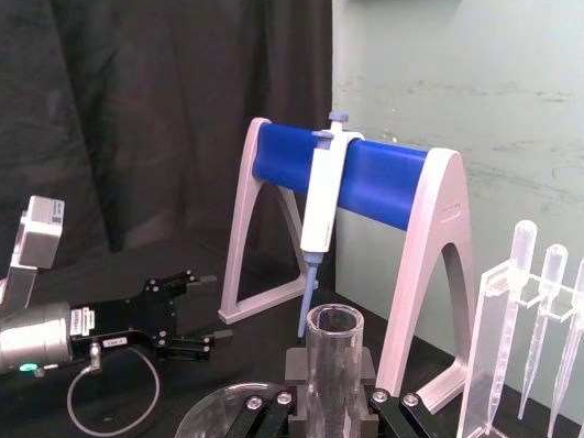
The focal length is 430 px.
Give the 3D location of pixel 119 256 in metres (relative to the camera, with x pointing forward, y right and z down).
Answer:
(0.830, -0.331, 0.073)

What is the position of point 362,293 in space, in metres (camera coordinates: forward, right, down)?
(1.099, 0.179, 0.189)

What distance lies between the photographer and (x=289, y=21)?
84.3cm

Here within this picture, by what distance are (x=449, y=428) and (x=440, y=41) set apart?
2.047 ft

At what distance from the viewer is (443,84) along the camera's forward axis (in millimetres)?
771

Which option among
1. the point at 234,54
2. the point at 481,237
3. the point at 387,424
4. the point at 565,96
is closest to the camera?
the point at 387,424

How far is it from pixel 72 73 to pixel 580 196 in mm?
825

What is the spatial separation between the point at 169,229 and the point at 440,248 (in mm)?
674

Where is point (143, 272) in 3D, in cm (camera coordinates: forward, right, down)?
(77.1, -26.4, 9.5)

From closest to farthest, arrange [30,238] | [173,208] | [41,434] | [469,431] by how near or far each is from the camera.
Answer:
1. [30,238]
2. [469,431]
3. [41,434]
4. [173,208]

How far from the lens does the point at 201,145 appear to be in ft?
2.918

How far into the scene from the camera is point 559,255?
29.9 cm

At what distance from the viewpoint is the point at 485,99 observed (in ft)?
2.353

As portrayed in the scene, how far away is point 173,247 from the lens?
0.867 meters

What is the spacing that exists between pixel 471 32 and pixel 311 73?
311 mm

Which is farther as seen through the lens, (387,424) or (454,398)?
(454,398)

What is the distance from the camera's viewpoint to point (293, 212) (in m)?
0.630

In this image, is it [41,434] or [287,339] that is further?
[287,339]

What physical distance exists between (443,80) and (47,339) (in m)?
0.716

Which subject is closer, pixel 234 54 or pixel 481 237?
pixel 481 237

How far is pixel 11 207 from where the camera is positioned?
727mm

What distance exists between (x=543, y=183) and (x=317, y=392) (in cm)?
67.4

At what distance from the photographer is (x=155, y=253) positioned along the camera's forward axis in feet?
2.763
